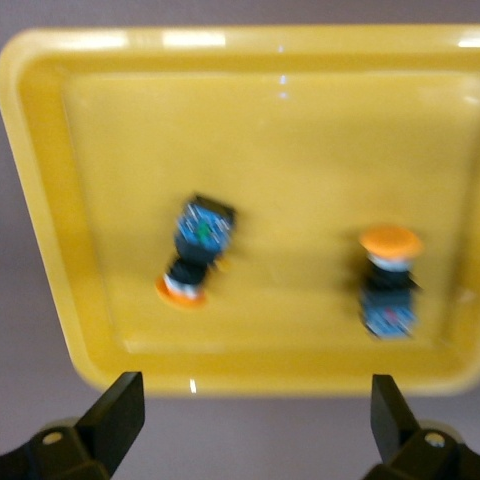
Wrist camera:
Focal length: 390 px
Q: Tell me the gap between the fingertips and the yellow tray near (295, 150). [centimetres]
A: Something like 16.7 centimetres.
